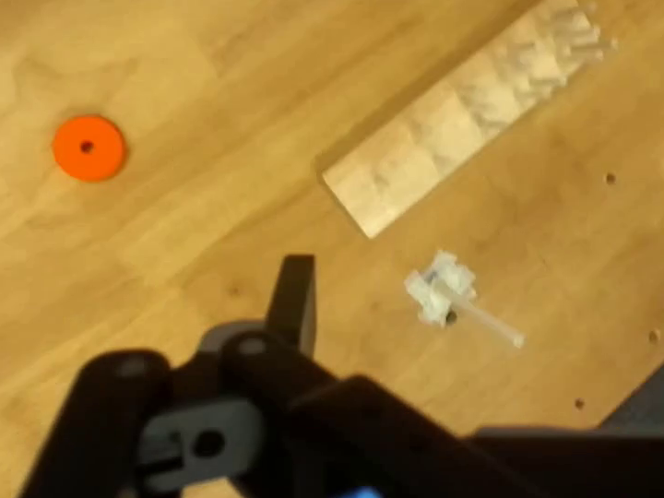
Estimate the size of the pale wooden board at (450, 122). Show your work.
Real size ≈ 21.3 cm
Edges: (344, 206), (587, 16)
Size in pixels = √((587 − 344)² + (206 − 16)²) = 308 px
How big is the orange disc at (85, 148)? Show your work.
Real size ≈ 3.8 cm
Edges: (53, 148), (124, 148)
Size in pixels = 124 − 53 = 71 px
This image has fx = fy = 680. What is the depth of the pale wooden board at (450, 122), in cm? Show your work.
Depth = focal length × real size / size in pixels = 680 × 21.3 / 308 = 47.0 cm
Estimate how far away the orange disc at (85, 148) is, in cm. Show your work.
Depth = focal length × real size / size in pixels = 680 × 3.8 / 71 = 36.4 cm
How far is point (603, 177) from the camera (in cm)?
49.4
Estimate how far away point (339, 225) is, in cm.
43.9
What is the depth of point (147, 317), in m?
0.409
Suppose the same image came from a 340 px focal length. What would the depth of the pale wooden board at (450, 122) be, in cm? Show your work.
Depth = focal length × real size / size in pixels = 340 × 21.3 / 308 = 23.5 cm
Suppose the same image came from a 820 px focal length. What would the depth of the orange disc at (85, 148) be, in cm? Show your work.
Depth = focal length × real size / size in pixels = 820 × 3.8 / 71 = 43.9 cm
